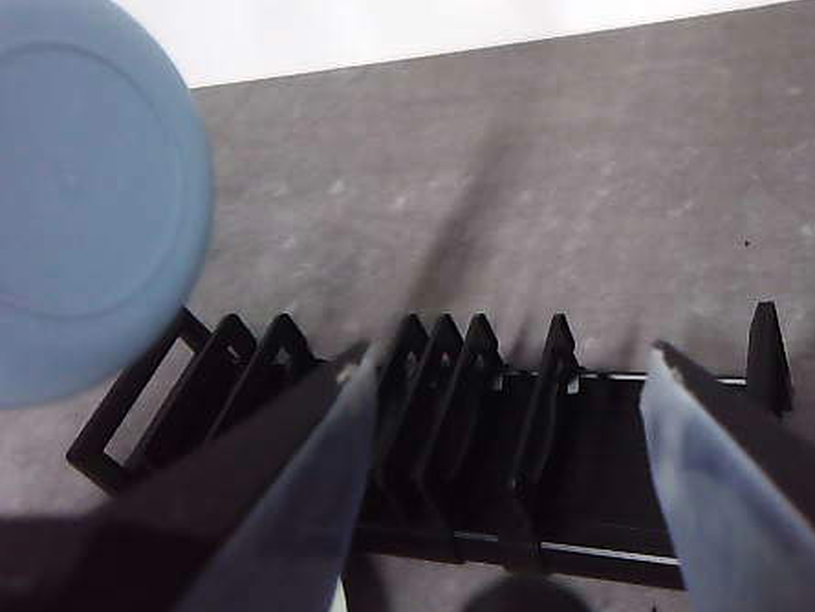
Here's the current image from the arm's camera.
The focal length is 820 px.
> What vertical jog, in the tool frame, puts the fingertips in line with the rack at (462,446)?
The gripper's vertical error to the rack at (462,446), expressed in its own frame, is 0.219 metres down.
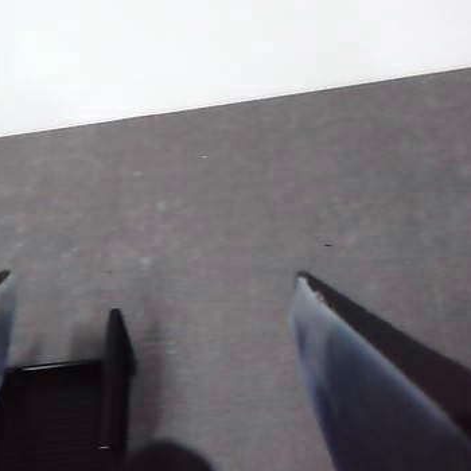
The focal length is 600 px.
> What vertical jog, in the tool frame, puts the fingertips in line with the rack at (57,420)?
The gripper's vertical error to the rack at (57,420), expressed in its own frame, is 0.307 metres down.
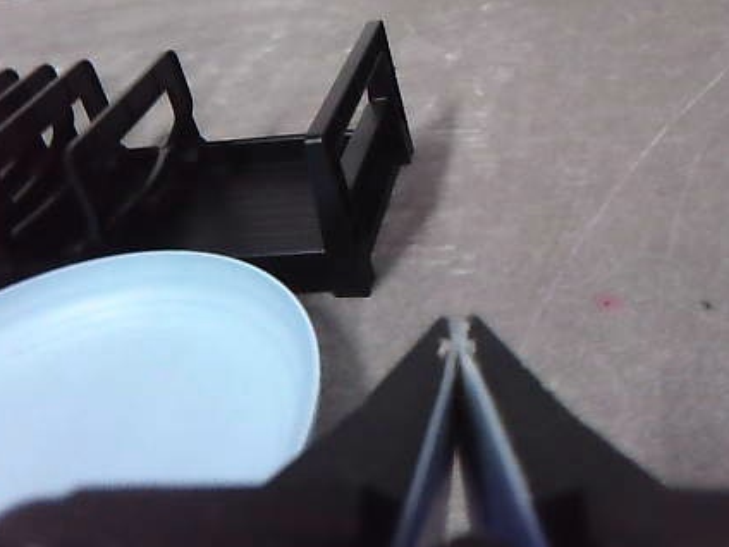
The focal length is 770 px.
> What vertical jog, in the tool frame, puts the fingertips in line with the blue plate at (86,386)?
The gripper's vertical error to the blue plate at (86,386), expressed in its own frame, is 0.117 metres down.
